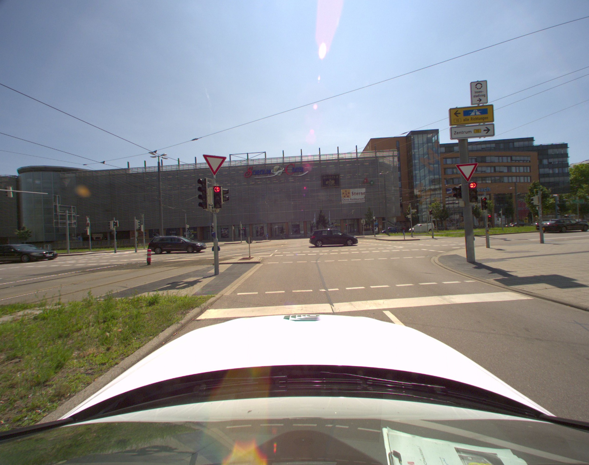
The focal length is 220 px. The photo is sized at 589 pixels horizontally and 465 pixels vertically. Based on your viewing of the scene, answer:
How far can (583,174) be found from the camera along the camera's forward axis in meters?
76.1

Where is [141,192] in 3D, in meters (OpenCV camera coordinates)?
(-47.51, -11.57, 66.69)

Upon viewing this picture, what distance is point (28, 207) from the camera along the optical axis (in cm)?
6754

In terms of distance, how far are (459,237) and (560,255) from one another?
16015 millimetres

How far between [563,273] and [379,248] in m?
10.5

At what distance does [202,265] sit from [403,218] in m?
68.4

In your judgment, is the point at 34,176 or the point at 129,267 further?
the point at 34,176

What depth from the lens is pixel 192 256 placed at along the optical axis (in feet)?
52.2

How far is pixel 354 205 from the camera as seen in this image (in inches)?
2485

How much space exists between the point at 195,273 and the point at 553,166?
112m

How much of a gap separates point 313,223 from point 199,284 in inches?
2293

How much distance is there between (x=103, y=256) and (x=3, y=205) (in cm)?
9027

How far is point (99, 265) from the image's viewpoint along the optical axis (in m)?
13.2

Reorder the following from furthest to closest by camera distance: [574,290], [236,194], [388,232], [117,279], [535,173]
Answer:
1. [535,173]
2. [236,194]
3. [388,232]
4. [117,279]
5. [574,290]

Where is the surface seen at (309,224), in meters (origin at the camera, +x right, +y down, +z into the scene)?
(3.16, -1.91, 64.28)

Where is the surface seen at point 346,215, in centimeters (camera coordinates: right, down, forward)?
(1378, -446, 6309)

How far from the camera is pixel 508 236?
69.8 feet

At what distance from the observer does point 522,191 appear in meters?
69.2

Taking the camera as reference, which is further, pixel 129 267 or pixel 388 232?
pixel 388 232

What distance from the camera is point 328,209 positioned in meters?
63.4

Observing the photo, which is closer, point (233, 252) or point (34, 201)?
point (233, 252)

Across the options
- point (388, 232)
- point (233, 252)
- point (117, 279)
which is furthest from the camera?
point (388, 232)

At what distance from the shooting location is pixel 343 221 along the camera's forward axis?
65.8 metres
